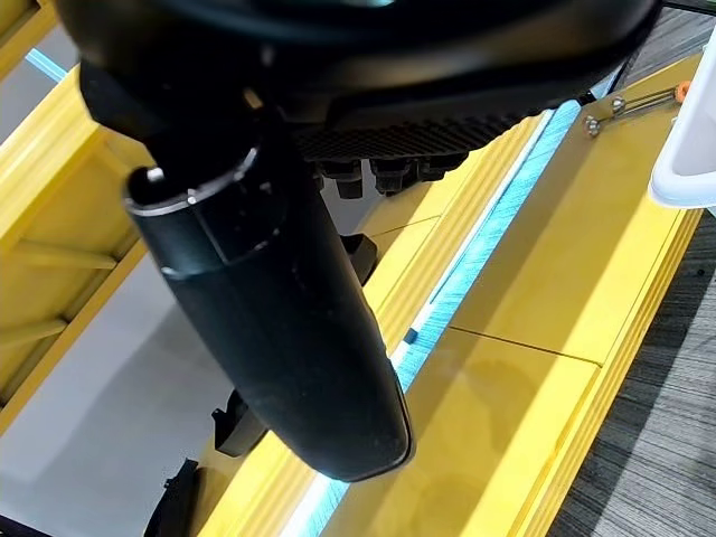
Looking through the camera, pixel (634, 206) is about 628 mm away.
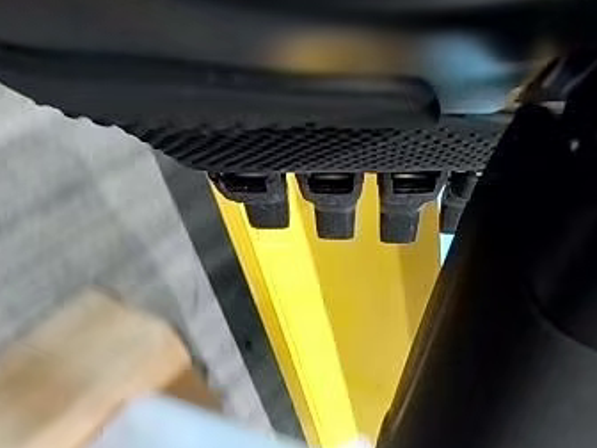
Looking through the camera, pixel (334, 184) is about 165 mm away.
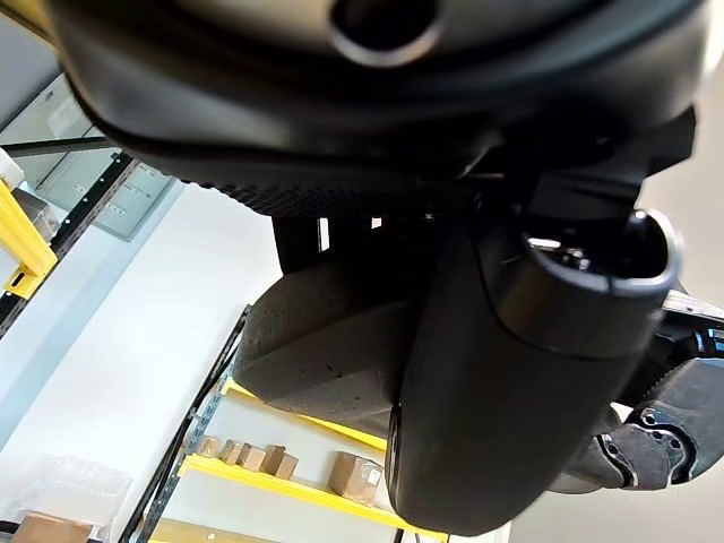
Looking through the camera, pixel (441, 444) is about 76 mm away.
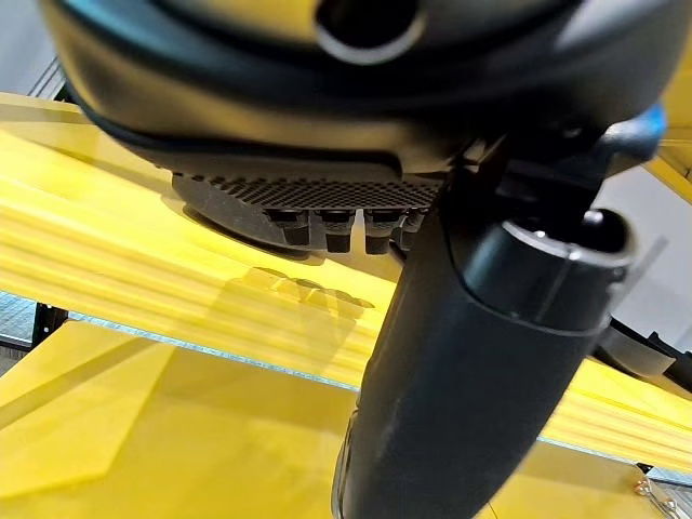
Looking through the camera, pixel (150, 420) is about 460 mm away.
